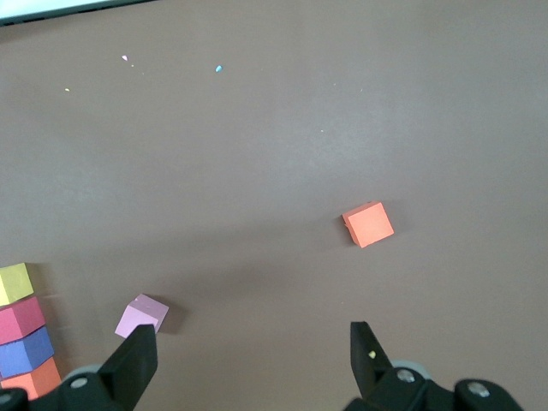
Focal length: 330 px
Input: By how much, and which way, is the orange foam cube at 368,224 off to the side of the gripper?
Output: Roughly 0.172 meters right for the orange foam cube at 368,224.
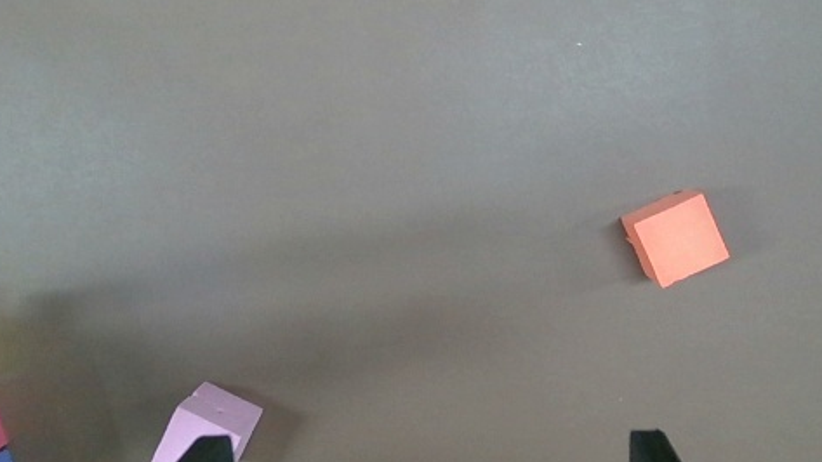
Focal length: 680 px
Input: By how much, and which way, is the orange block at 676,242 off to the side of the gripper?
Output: Roughly 0.176 meters right for the orange block at 676,242.
